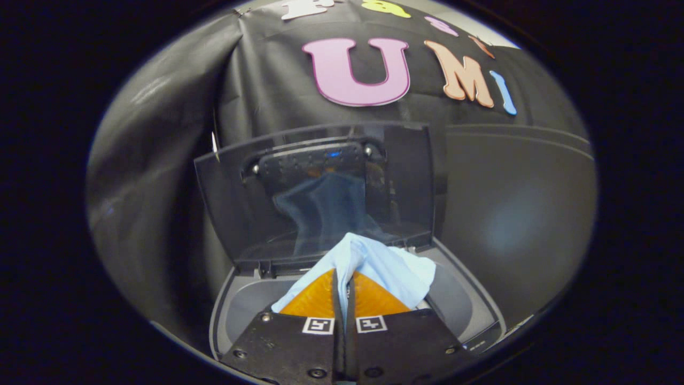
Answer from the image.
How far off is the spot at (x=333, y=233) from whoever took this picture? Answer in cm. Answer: 26.1 centimeters
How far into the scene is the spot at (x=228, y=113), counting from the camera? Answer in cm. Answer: 31.4 centimeters
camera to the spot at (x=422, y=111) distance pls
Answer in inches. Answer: 16.1 inches
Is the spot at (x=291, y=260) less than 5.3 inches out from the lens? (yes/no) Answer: no
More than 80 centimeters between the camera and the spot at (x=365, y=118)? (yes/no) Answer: no
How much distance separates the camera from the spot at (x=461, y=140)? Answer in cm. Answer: 21.0 centimeters
